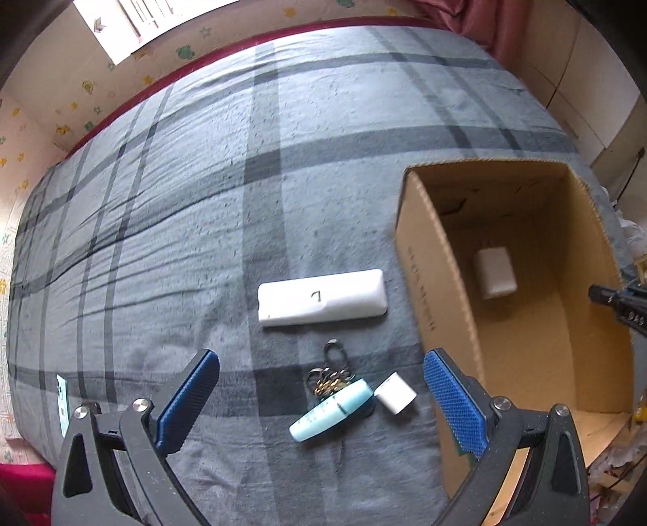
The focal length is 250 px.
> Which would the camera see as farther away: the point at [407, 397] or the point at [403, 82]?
The point at [403, 82]
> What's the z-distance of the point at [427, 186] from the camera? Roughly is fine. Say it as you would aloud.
Eighteen centimetres
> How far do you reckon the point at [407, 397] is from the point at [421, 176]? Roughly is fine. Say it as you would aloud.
Nineteen centimetres
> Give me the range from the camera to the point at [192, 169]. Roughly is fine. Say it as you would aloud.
Thirty-six centimetres
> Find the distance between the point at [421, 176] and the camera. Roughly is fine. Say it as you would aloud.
Seventeen centimetres
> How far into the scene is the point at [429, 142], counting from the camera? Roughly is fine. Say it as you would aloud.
Thirty centimetres
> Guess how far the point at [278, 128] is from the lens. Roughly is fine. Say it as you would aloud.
Thirty-five centimetres
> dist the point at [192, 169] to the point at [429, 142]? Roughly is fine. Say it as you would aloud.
Thirty-nine centimetres
